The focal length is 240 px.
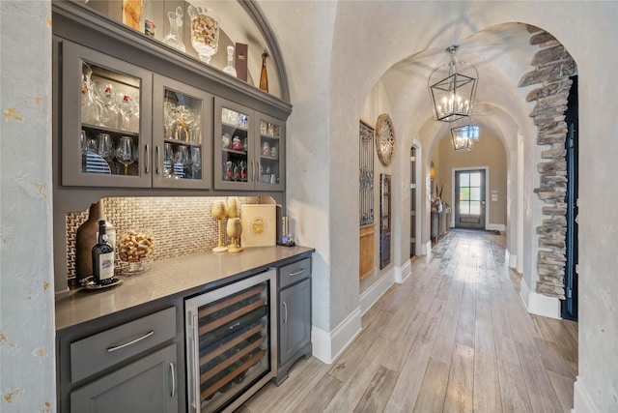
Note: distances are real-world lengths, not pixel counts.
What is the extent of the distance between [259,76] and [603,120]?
2.27 metres

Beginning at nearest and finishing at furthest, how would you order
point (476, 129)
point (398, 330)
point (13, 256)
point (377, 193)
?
point (13, 256), point (398, 330), point (377, 193), point (476, 129)

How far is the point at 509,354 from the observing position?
2.04m

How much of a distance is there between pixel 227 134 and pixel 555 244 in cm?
347

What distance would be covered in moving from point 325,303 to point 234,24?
7.76ft

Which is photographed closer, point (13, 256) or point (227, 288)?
point (13, 256)

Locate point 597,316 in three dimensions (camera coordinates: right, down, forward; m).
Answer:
(1.49, 0.57, 1.26)

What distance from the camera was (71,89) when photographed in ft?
3.34

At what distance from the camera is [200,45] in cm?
159

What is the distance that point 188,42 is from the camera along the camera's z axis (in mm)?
1764

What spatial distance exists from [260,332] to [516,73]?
3827 mm

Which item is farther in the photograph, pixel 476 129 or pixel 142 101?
pixel 476 129

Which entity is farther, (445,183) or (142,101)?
(445,183)

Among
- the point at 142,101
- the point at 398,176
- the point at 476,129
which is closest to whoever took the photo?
the point at 142,101

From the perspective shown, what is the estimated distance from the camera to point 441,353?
2.04m

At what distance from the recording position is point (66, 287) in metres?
1.07

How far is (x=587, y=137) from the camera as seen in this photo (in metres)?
1.35

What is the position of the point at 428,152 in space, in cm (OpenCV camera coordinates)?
(279, -126, 570)

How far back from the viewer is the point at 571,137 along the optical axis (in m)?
2.54

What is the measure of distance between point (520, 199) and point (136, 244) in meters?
5.25

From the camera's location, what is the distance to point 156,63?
128 centimetres

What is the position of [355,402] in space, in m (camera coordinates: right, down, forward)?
(0.30, 1.25, 1.55)

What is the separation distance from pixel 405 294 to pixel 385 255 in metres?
0.56
